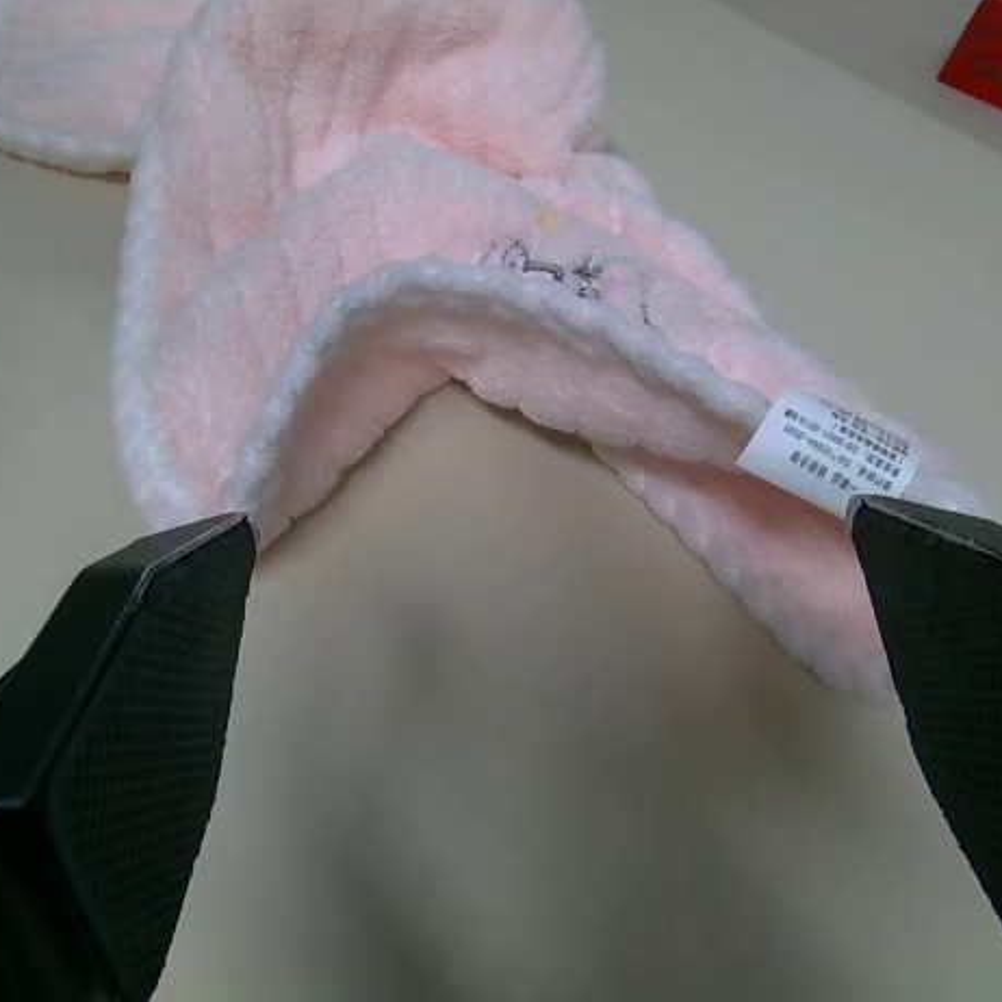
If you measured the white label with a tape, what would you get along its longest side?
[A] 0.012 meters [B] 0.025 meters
[B]
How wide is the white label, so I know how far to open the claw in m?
0.017 meters
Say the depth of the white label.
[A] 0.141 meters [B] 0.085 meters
[A]
